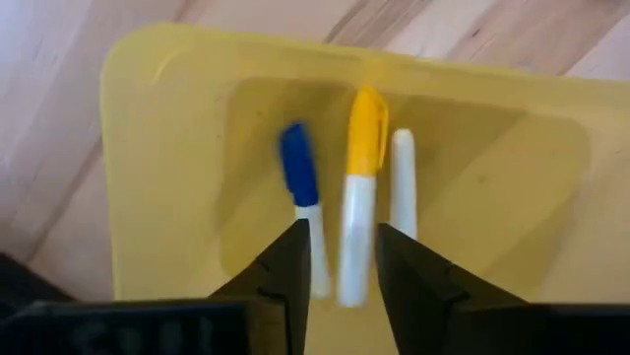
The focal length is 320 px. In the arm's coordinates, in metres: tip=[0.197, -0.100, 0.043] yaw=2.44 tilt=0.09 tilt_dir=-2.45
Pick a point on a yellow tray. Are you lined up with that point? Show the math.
Yellow tray: at (158, 148)
Spot straight below the gripper: (346, 231)
Offset right in the picture ≈ -0.085 m
Offset up in the picture ≈ 0.022 m
Picture right, in the arm's axes = (cos(yaw), sin(yaw)) = (cos(2.44), sin(2.44)) = (-0.764, 0.645)
Picture up, in the arm's axes = (-sin(yaw), cos(yaw)) = (-0.645, -0.764)
Move = offset right × picture right + offset up × picture up = -0.085 × (-0.764, 0.645) + 0.022 × (-0.645, -0.764) = (0.051, -0.072) m
Target = tip + move = (0.197, -0.100) + (0.051, -0.072) = (0.248, -0.172) m
Distance to move = √(0.051² + (-0.072)²) = 0.088 m
Lined up (within 0.02 m)? 0.088 ≥ 0.02, so no
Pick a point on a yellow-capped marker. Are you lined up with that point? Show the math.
Yellow-capped marker: at (363, 148)
Spot straight below the gripper: (346, 231)
Offset right in the picture ≈ 0.008 m
Offset up in the picture ≈ 0.028 m
Picture right, in the arm's axes = (cos(yaw), sin(yaw)) = (cos(2.44), sin(2.44)) = (-0.764, 0.645)
Picture up, in the arm's axes = (-sin(yaw), cos(yaw)) = (-0.645, -0.764)
Move = offset right × picture right + offset up × picture up = 0.008 × (-0.764, 0.645) + 0.028 × (-0.645, -0.764) = (-0.024, -0.016) m
Target = tip + move = (0.197, -0.100) + (-0.024, -0.016) = (0.173, -0.116) m
Distance to move = √((-0.024)² + (-0.016)²) = 0.029 m
Lined up (within 0.02 m)? 0.029 ≥ 0.02, so no
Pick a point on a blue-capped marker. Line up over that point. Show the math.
Blue-capped marker: at (296, 172)
Spot straight below the gripper: (346, 231)
Offset right in the picture ≈ -0.019 m
Offset up in the picture ≈ 0.014 m
Picture right, in the arm's axes = (cos(yaw), sin(yaw)) = (cos(2.44), sin(2.44)) = (-0.764, 0.645)
Picture up, in the arm's axes = (-sin(yaw), cos(yaw)) = (-0.645, -0.764)
Move = offset right × picture right + offset up × picture up = -0.019 × (-0.764, 0.645) + 0.014 × (-0.645, -0.764) = (0.005, -0.023) m
Target = tip + move = (0.197, -0.100) + (0.005, -0.023) = (0.202, -0.123) m
Distance to move = √(0.005² + (-0.023)²) = 0.024 m
Already lined up (within 0.02 m)? 0.024 ≥ 0.02, so no
